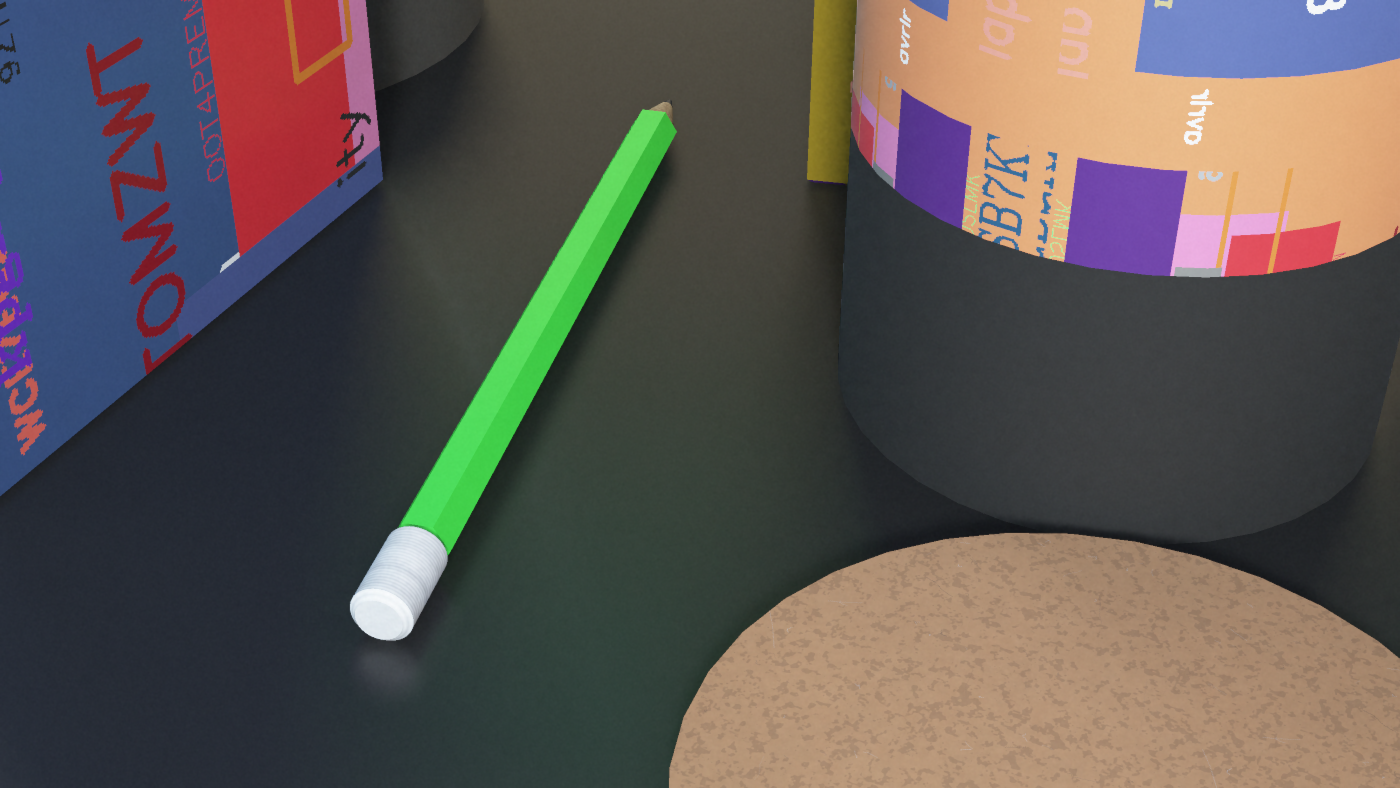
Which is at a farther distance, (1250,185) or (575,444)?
(575,444)

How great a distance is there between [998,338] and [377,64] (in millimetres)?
156

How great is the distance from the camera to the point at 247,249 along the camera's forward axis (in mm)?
296

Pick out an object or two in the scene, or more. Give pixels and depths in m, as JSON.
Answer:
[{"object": "pencil", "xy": [506, 392], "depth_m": 0.265}]

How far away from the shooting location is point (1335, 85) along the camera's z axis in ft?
0.71

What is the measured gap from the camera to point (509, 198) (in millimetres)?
324

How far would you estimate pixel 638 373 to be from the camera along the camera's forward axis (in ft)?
0.93

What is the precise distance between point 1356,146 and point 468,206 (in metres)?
0.15

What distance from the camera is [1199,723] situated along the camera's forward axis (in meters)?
0.22

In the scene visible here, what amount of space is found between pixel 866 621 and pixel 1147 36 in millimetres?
74

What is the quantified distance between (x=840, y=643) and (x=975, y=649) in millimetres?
16

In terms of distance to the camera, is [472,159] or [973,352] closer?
[973,352]

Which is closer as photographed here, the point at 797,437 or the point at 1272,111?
the point at 1272,111

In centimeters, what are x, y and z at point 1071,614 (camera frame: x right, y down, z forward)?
(4.4, 2.6, 23.4)

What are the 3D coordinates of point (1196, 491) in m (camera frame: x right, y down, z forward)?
(0.062, 0.012, 0.247)

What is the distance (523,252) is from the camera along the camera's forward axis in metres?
0.31

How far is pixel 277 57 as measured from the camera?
291 millimetres

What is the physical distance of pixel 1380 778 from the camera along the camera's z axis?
21.3 cm
